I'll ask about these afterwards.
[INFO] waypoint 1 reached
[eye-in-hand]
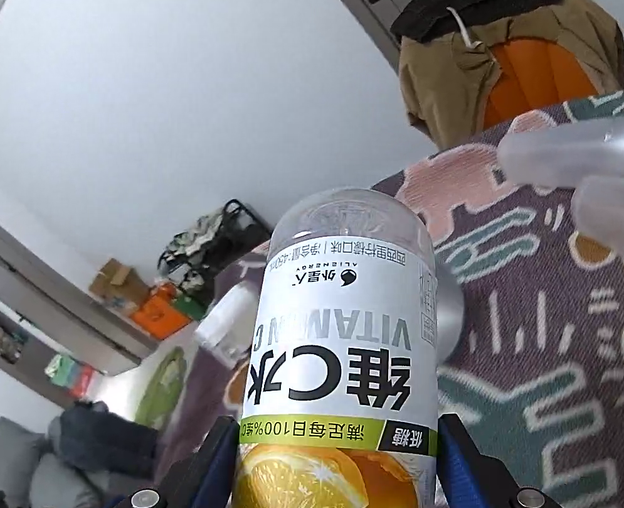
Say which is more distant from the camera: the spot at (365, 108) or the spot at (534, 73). The spot at (365, 108).
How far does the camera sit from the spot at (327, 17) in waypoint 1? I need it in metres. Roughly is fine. 1.4 metres.
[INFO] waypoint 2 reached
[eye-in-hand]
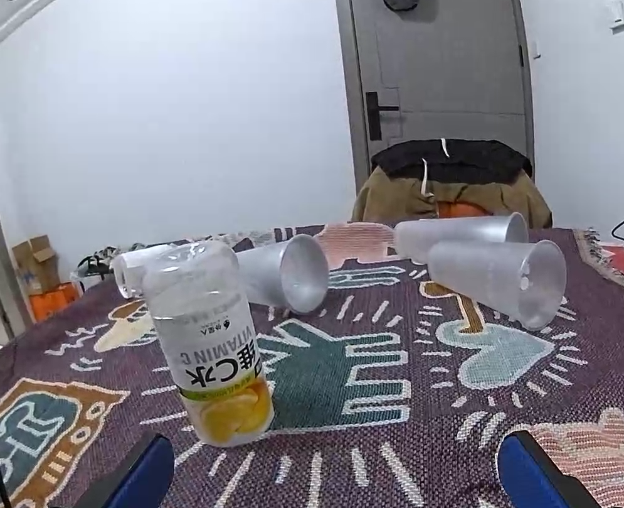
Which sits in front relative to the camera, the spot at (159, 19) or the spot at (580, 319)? The spot at (580, 319).
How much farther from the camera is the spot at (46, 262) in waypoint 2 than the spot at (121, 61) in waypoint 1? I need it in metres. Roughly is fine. 0.7 metres.
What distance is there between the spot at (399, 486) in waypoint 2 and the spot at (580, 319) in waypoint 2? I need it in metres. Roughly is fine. 0.3 metres.
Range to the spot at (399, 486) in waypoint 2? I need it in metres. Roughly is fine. 0.2 metres.
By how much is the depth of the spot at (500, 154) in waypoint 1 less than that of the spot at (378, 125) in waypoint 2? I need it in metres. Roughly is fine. 1.4 metres.
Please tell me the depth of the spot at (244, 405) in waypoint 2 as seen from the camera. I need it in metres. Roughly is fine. 0.2 metres.
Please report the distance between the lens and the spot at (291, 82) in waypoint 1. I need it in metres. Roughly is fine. 1.6 metres.
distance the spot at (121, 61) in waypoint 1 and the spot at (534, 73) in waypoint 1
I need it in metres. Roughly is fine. 1.7 metres.
